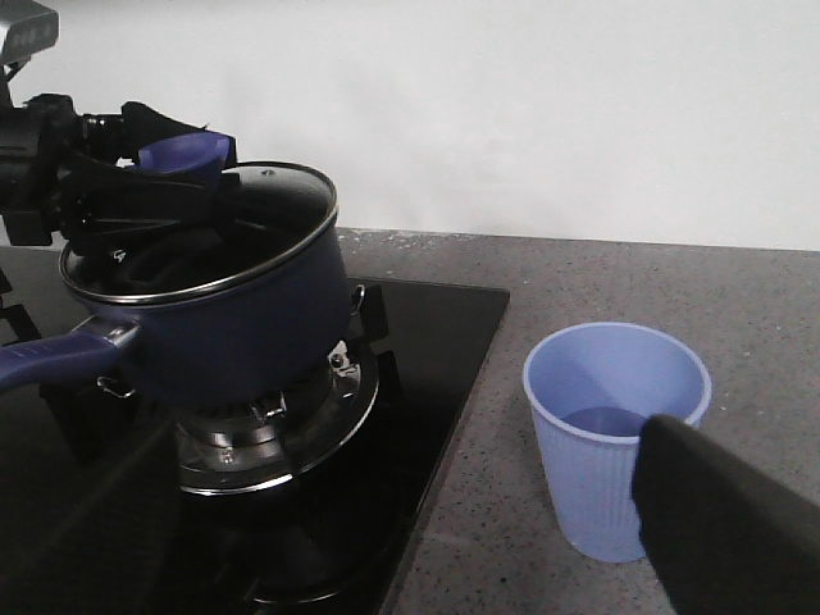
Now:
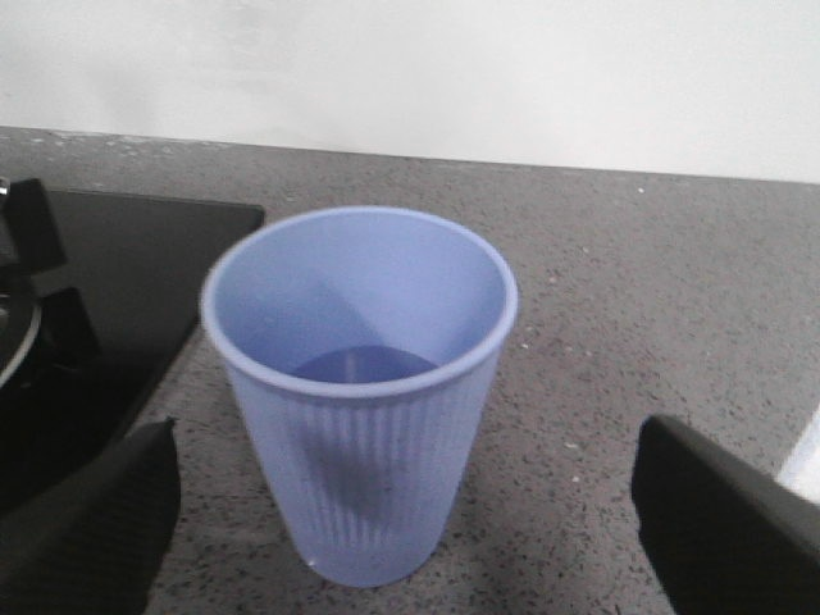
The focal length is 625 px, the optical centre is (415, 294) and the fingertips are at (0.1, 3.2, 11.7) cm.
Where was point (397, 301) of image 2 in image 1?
[629, 381]
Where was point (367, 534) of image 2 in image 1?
[615, 526]
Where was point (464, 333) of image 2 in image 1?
[674, 406]
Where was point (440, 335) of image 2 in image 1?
[657, 404]
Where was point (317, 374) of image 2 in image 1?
[576, 423]
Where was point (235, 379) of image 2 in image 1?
[538, 423]
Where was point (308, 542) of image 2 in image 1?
[575, 528]
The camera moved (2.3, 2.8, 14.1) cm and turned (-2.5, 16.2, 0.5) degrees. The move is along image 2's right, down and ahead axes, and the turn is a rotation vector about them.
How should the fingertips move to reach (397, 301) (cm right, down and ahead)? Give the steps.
In image 1: (629, 381)
Lens distortion: small
Corrected for the turn = (629, 381) rotated by (2.5, -16.2, -0.5) degrees = (444, 348)
Parallax in x = 444 − 397 = 47 px
Pixels from centre = 444 − 415 = 29 px
Depth = (focal length × move right − pixels from centre × move ahead) ÷ parallax = (625 × 2.3 − 29 × 14.1) ÷ 47 = (1437.5 − 408.9) ÷ 47 = 1028.6 ÷ 47 = 21.9 cm
Right of the camera = (x − centre x) × depth ÷ focal length = (397 − 415) × 21.9 ÷ 625 = -0.6 cm
Down from the camera = (y − centre y) × depth ÷ focal length = (301 − 294) × 21.9 ÷ 625 = 0.2 cm
From the fingertips = (right, down, depth) − fingertips = (-0.6, 0.2, 21.9) − (0.1, 3.2, 11.7) = (-0.7, -3.0, 10.2) cm
Would closing now pinch that exact spot? no
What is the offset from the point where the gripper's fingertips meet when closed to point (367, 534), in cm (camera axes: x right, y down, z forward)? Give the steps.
In image 1: (615, 526)
Lens distortion: small
Corrected for the turn = (615, 526) rotated by (2.5, -16.2, -0.5) degrees = (432, 484)
Parallax in x = 432 − 367 = 65 px
Pixels from centre = 432 − 415 = 17 px
Depth = (focal length × move right − pixels from centre × move ahead) ÷ parallax = (625 × 2.3 − 17 × 14.1) ÷ 65 = (1437.5 − 239.7) ÷ 65 = 1197.8 ÷ 65 = 18.4 cm
Right of the camera = (x − centre x) × depth ÷ focal length = (367 − 415) × 18.4 ÷ 625 = -1.4 cm
Down from the camera = (y − centre y) × depth ÷ focal length = (534 − 294) × 18.4 ÷ 625 = 7.1 cm
From the fingertips = (right, down, depth) − fingertips = (-1.4, 7.1, 18.4) − (0.1, 3.2, 11.7) = (-1.5, 3.9, 6.7) cm
Would closing now pinch that exact spot? no
